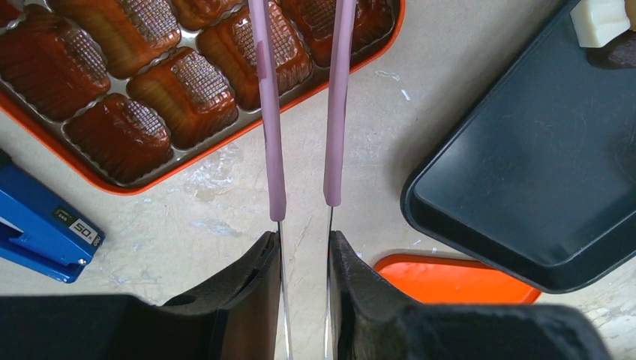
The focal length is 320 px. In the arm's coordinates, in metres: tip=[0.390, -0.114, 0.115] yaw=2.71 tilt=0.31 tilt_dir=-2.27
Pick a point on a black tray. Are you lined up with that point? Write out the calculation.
Black tray: at (520, 195)
Going straight down, the gripper lands at: (299, 148)
Error right in the image ≈ 0.187 m
Error up in the image ≈ -0.049 m
Image right, in the arm's axes = (cos(yaw), sin(yaw)) = (cos(2.71), sin(2.71)) = (-0.908, 0.418)
Image up, in the arm's axes = (-sin(yaw), cos(yaw)) = (-0.418, -0.908)
Move = error right × image right + error up × image up = 0.187 × (-0.908, 0.418) + (-0.049) × (-0.418, -0.908) = (-0.149, 0.123) m
Goal = tip + move = (0.390, -0.114) + (-0.149, 0.123) = (0.241, 0.009) m
Distance to move = √((-0.149)² + 0.123²) = 0.193 m
Lined up (within 0.02 m)? 0.193 ≥ 0.02, so no
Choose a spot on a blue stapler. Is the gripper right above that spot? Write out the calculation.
Blue stapler: at (52, 240)
Going straight down, the gripper lands at: (299, 148)
Error right in the image ≈ -0.179 m
Error up in the image ≈ -0.055 m
Image right, in the arm's axes = (cos(yaw), sin(yaw)) = (cos(2.71), sin(2.71)) = (-0.908, 0.418)
Image up, in the arm's axes = (-sin(yaw), cos(yaw)) = (-0.418, -0.908)
Move = error right × image right + error up × image up = -0.179 × (-0.908, 0.418) + (-0.055) × (-0.418, -0.908) = (0.186, -0.025) m
Goal = tip + move = (0.390, -0.114) + (0.186, -0.025) = (0.576, -0.139) m
Distance to move = √(0.186² + (-0.025)²) = 0.188 m
Lined up (within 0.02 m)? 0.188 ≥ 0.02, so no
